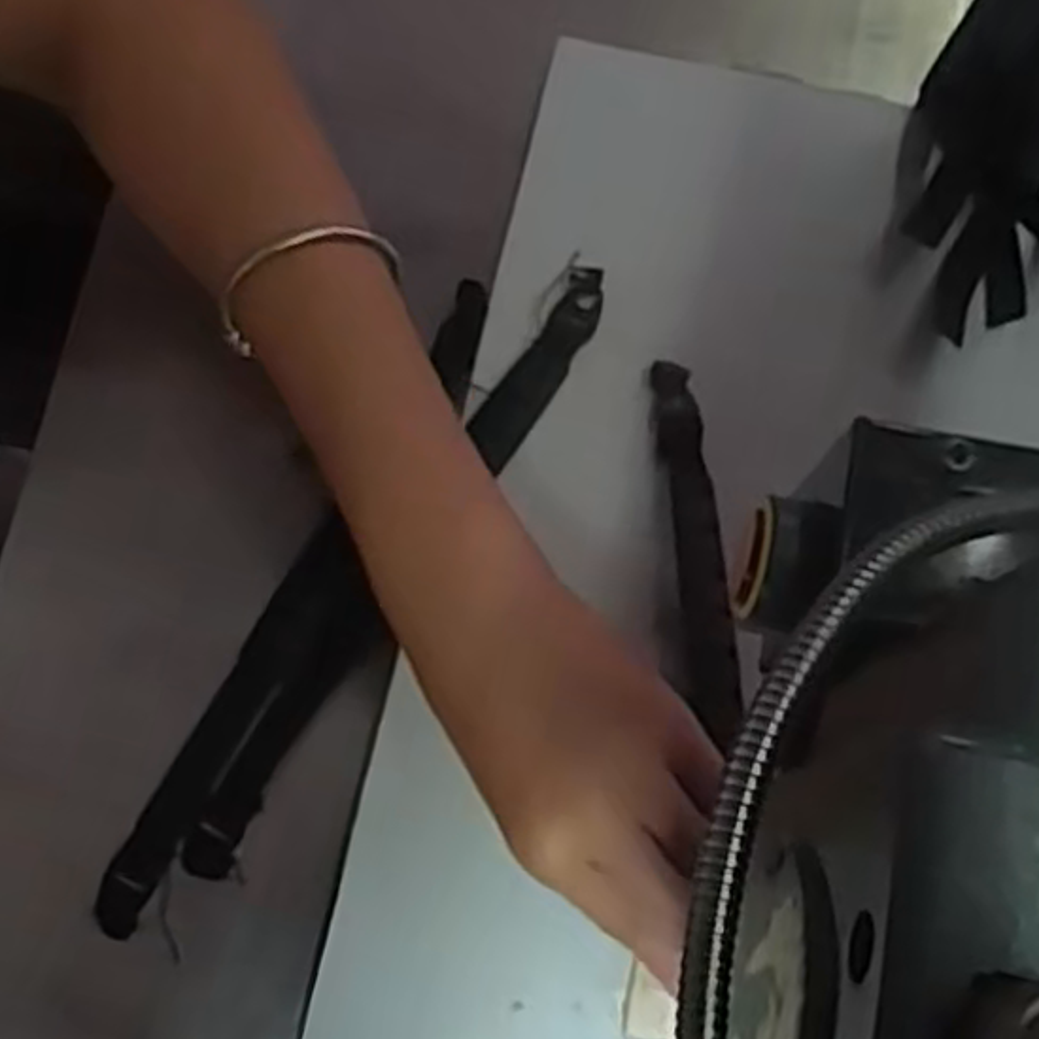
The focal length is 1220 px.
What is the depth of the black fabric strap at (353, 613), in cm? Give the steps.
Edge pixels: (602, 272), (191, 875)
Actual size ≈ 23.1 cm
Apparent size = √((602 − 191)² + (875 − 272)²) = 730 px
Distance from the camera = focal length × actual size / apparent size = 1220 × 23.1 / 730 = 38.6 cm
